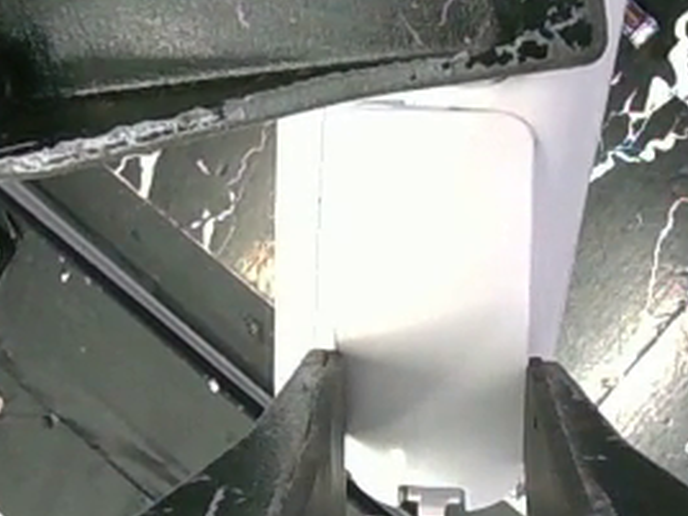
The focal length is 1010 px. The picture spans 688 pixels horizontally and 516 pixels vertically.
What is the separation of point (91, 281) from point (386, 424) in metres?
0.312

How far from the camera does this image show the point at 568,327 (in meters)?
0.365

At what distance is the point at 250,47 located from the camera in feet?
0.394

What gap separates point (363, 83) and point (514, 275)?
0.035m

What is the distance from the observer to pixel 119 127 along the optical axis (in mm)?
122

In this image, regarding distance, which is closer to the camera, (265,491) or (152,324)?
(265,491)

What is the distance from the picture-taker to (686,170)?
339 millimetres

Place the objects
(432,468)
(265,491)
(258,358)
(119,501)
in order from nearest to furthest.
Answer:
1. (265,491)
2. (432,468)
3. (258,358)
4. (119,501)

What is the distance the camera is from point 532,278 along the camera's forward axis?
135 millimetres

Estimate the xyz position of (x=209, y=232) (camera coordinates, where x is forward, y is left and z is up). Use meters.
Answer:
(0.413, 0.053, 0.010)

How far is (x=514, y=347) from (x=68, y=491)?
14.09 inches

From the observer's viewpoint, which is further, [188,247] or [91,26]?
[188,247]

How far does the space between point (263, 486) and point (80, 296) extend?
35.7 cm

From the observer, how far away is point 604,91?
0.423ft

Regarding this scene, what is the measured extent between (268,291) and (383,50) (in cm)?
29.7

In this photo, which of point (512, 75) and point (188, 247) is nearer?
point (512, 75)

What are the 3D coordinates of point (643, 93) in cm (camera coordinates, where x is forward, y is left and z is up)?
(34.1, -10.4, 5.7)

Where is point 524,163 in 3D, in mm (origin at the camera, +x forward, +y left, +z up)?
(127, -23, 12)

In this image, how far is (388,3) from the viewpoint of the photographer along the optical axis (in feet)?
0.372

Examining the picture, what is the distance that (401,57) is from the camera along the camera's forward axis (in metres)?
0.116

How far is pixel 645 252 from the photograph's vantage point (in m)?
0.349

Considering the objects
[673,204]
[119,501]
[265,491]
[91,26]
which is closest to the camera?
[265,491]

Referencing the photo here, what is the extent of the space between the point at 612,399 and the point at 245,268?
153 mm
